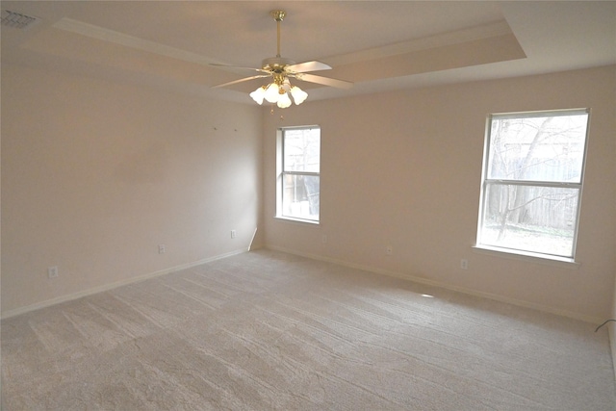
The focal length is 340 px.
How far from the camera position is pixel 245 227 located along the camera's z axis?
554cm

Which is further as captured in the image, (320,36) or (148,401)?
(320,36)

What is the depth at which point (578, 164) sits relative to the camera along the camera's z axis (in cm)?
323

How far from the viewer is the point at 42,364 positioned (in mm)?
2477

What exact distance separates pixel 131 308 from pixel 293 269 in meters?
2.03

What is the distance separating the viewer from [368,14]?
2654mm

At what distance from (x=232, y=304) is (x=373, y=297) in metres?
1.53

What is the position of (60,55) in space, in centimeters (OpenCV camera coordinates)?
(-211, -128, 288)

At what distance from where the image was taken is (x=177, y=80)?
3.70 m

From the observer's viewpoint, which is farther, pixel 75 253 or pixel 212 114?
pixel 212 114

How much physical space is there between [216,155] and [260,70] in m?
2.72

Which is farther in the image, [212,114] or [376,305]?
[212,114]

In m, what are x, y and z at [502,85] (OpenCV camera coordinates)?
(2.00, -1.23, 3.47)

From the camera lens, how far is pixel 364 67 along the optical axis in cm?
370

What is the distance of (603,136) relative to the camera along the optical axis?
304 cm

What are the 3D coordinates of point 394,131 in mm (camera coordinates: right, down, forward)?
(1080, -929, 4246)

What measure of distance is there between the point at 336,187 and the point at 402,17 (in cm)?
253

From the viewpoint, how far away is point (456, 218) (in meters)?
3.90

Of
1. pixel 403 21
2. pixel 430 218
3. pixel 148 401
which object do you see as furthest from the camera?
pixel 430 218

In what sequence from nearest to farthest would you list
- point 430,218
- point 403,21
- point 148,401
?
point 148,401 → point 403,21 → point 430,218

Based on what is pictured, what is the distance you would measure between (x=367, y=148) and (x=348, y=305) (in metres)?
2.08

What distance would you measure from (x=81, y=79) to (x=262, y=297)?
2983 millimetres

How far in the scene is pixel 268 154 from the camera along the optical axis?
18.4 ft
